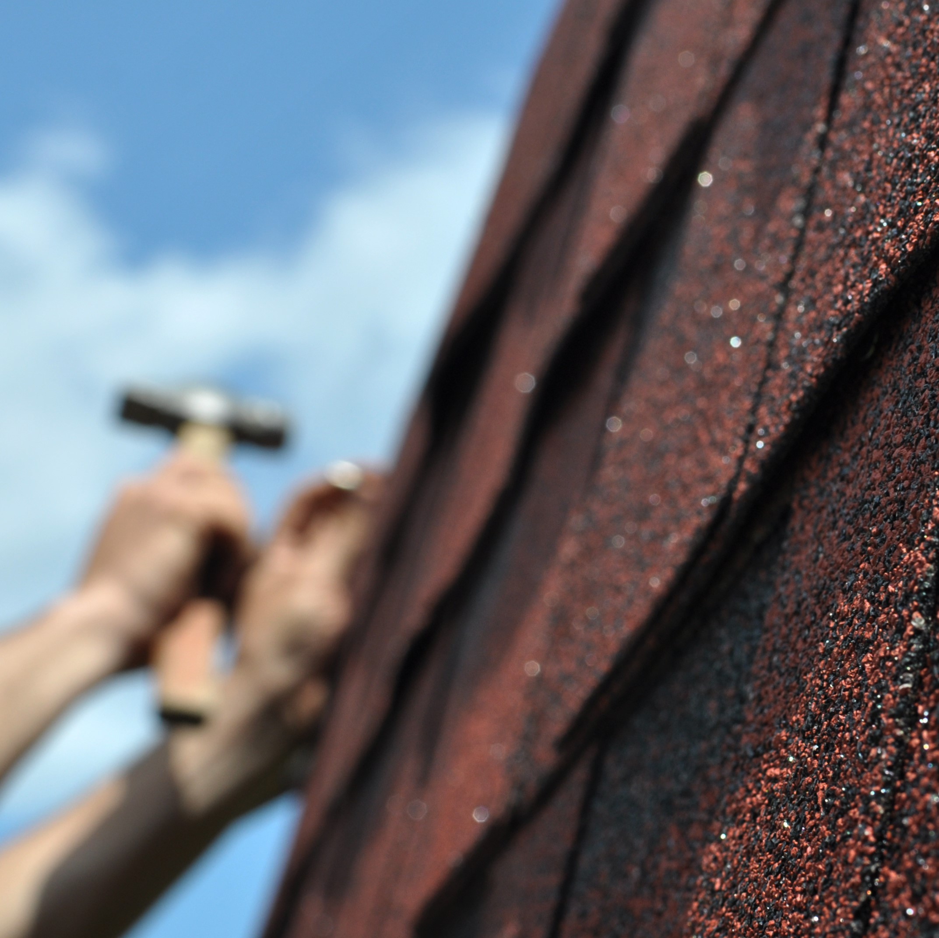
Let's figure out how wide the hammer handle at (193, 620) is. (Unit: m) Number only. 0.03
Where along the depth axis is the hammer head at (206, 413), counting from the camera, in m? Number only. 1.59
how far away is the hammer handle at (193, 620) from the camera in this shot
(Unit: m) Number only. 1.34
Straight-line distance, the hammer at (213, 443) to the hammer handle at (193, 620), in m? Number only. 0.27
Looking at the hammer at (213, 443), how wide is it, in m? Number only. 0.13
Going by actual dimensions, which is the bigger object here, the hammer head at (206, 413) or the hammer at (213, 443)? hammer
